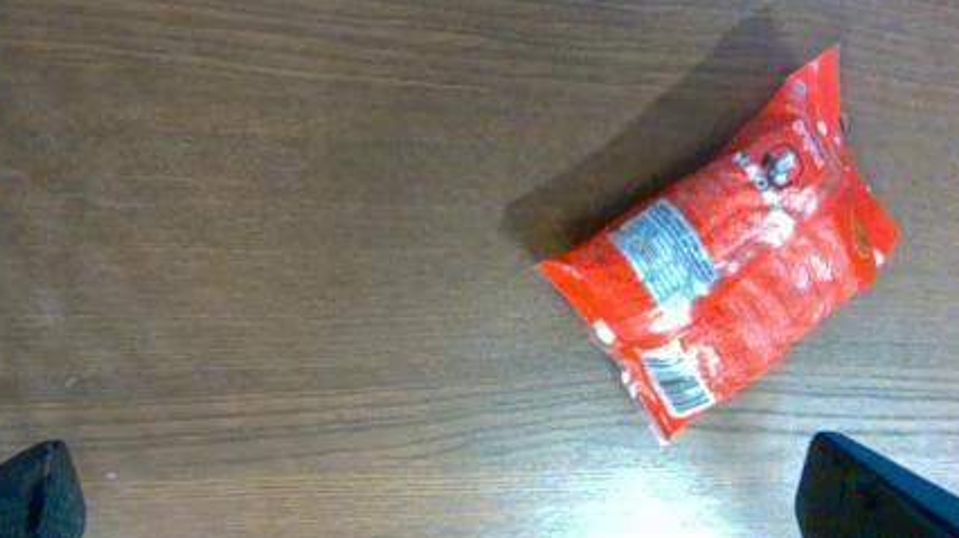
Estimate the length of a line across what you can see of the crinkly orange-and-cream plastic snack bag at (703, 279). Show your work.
Physical size ≈ 13.8 cm
Edges: (611, 350), (852, 167)
Apparent size = sqrt((852 - 611)^2 + (350 - 167)^2) = 303 px
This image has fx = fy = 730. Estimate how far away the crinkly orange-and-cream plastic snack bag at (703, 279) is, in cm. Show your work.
Depth = focal length * physical size / apparent size = 730 * 13.8 / 303 = 33.2 cm
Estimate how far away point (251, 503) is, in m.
0.327
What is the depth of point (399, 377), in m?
0.333
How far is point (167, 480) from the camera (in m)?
0.319
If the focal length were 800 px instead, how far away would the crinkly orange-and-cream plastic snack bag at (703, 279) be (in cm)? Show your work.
Depth = focal length * physical size / apparent size = 800 * 13.8 / 303 = 36.4 cm
